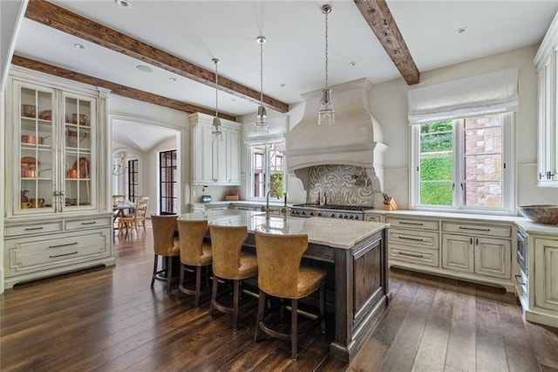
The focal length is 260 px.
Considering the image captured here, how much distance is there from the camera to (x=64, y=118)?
3842 millimetres

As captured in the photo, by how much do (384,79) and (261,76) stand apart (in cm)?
208

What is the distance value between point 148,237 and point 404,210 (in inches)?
228

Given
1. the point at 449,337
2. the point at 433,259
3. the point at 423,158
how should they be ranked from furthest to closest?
the point at 423,158, the point at 433,259, the point at 449,337

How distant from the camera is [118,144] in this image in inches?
375

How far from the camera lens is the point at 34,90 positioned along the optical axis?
3.57m

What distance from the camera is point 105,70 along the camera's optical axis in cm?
389

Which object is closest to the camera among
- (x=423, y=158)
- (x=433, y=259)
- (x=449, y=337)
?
(x=449, y=337)

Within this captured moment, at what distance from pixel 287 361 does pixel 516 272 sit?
3007 mm

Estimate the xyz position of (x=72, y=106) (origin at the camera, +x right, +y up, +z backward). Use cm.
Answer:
(-318, 122, -397)

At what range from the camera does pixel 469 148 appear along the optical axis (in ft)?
12.6

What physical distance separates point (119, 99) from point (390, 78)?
473cm

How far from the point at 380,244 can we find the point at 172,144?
7859mm

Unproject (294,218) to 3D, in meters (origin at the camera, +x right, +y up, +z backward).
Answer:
(0.19, -0.41, -3.24)

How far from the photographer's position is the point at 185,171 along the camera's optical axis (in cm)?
568

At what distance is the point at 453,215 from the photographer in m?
3.52

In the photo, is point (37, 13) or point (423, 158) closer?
point (37, 13)

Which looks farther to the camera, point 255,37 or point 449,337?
point 255,37

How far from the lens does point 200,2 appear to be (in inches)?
96.7

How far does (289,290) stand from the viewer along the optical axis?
1960 millimetres

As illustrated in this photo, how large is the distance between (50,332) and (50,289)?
1.27m

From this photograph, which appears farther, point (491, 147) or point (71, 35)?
point (491, 147)

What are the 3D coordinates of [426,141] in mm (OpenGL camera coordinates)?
(2402, 716, -4184)
